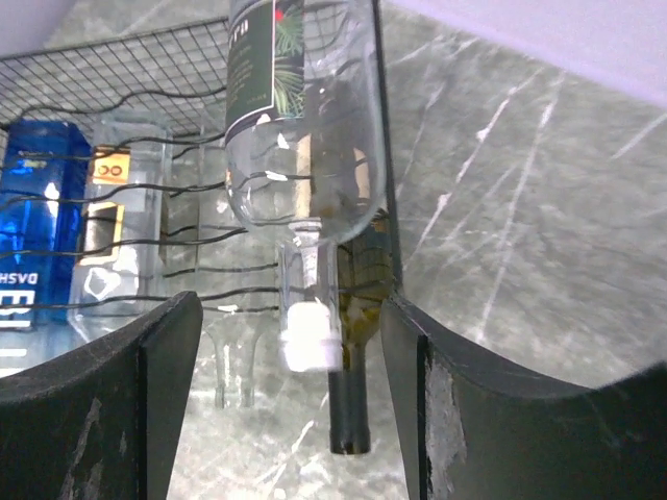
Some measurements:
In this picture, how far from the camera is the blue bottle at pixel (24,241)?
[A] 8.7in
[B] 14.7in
B
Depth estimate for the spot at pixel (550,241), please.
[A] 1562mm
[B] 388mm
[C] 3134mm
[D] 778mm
B
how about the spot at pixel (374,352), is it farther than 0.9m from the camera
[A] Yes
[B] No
B
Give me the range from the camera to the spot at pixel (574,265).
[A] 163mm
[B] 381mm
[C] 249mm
B
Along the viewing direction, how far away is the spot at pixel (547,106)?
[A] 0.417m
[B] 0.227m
A
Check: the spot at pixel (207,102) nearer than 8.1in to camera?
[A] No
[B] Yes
A
